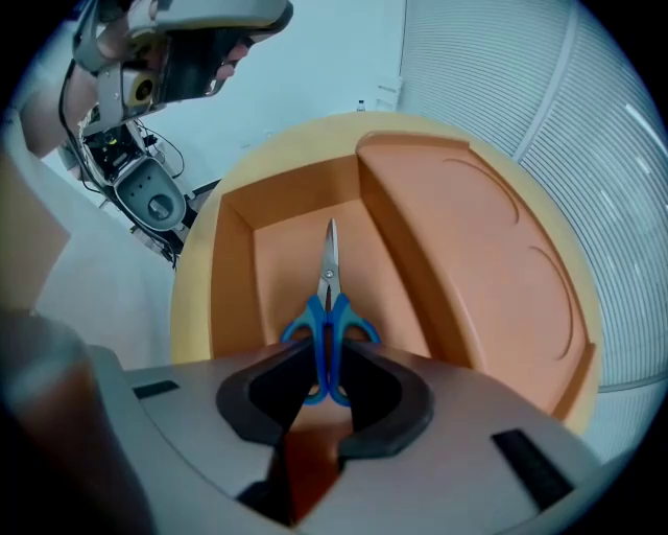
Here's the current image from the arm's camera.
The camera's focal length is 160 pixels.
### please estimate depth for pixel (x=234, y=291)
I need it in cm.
10.7cm

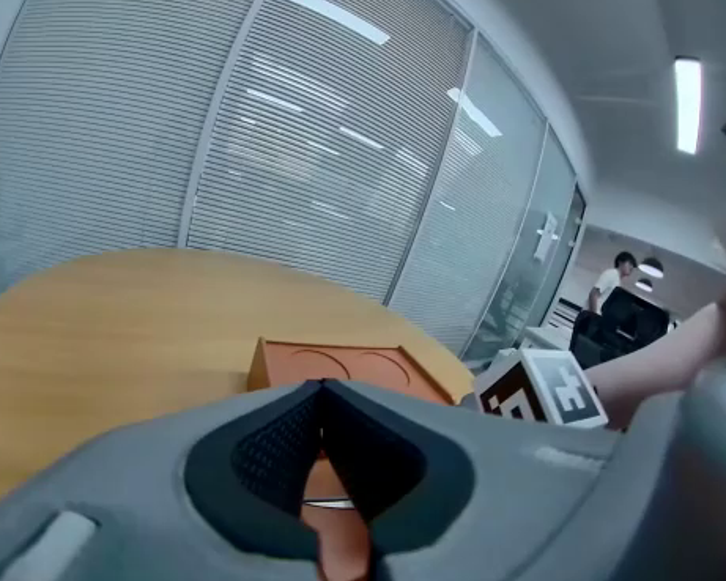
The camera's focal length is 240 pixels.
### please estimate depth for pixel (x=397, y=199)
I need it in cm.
116.9cm

